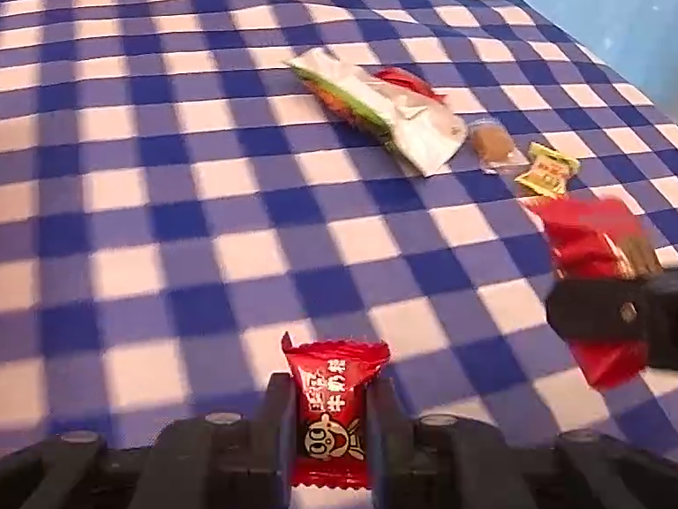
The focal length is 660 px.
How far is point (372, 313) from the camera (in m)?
0.282
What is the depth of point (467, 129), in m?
0.394
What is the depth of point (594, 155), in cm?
40.2
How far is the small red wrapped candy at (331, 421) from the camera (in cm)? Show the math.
Real size ≈ 3.5 cm
Opposite edges: (328, 488), (336, 340)
Size in the image = sqrt((336 - 328)^2 + (488 - 340)^2) = 148 px
Depth = focal length * real size / size in the image = 660 * 3.5 / 148 = 15.6 cm
